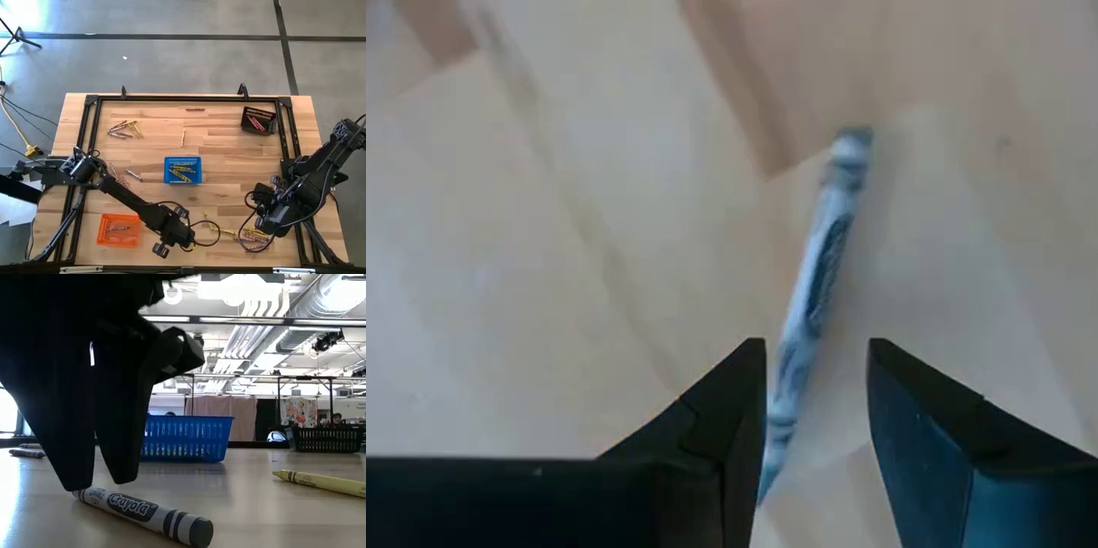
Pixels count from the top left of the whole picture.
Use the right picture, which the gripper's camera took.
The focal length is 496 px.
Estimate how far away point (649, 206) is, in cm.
11.7
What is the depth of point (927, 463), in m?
0.073
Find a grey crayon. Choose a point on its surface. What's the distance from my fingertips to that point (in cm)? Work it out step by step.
Where the fingertips would meet: at (822, 365), depth ≈ 11.0 cm
Grey crayon: at (813, 289), depth ≈ 11.9 cm
Ahead = object depth − fingertip depth = 11.9 − 11.0 = 0.9 cm
Right of the fingertips ≈ -0.1 cm
Down from the fingertips ≈ -1.6 cm
Straight-line distance = √(ahead² + right² + down²) = √(0.9² + (-0.1)² + (-1.6)²) = 1.8 cm
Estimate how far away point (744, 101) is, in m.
0.116
